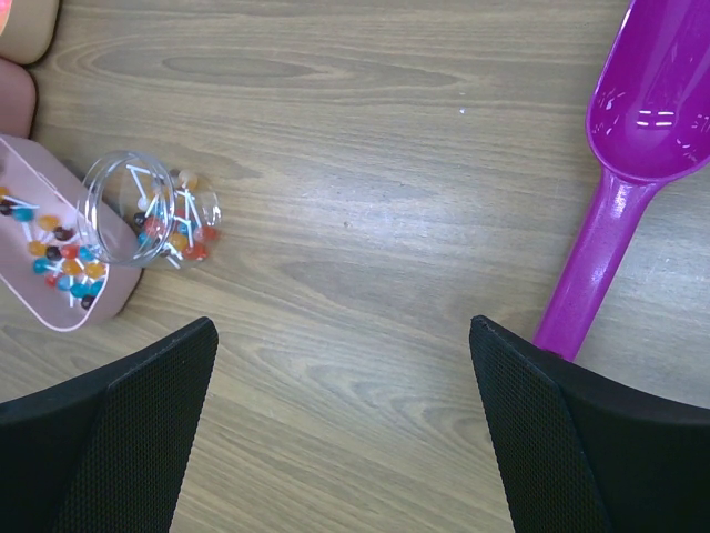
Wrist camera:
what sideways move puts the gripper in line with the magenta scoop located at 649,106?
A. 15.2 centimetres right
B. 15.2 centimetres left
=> A. 15.2 centimetres right
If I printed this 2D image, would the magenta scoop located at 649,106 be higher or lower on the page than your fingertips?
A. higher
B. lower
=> A. higher
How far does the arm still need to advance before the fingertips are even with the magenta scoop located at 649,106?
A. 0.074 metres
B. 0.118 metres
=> B. 0.118 metres
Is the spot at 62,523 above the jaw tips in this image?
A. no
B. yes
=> A. no
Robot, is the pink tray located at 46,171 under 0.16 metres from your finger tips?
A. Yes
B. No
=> B. No
